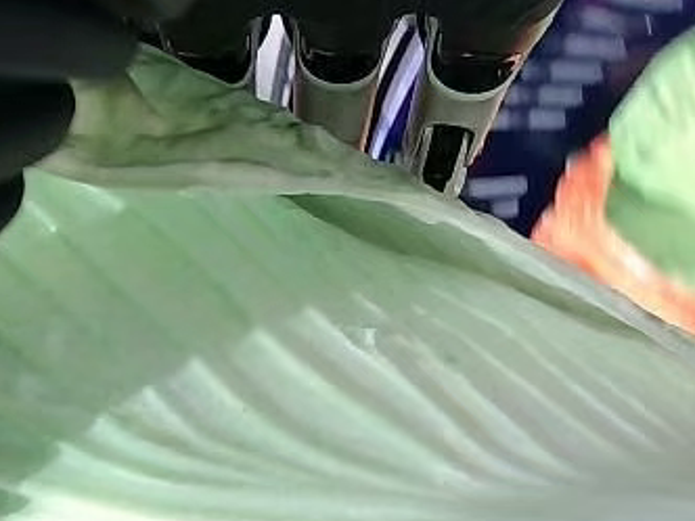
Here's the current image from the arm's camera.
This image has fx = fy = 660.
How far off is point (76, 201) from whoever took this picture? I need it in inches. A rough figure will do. 4 in
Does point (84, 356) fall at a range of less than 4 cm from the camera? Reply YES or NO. NO
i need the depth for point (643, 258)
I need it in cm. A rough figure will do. 38 cm
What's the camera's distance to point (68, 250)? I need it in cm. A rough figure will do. 9 cm
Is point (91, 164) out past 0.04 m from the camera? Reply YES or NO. YES
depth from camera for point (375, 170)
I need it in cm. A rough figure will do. 10 cm
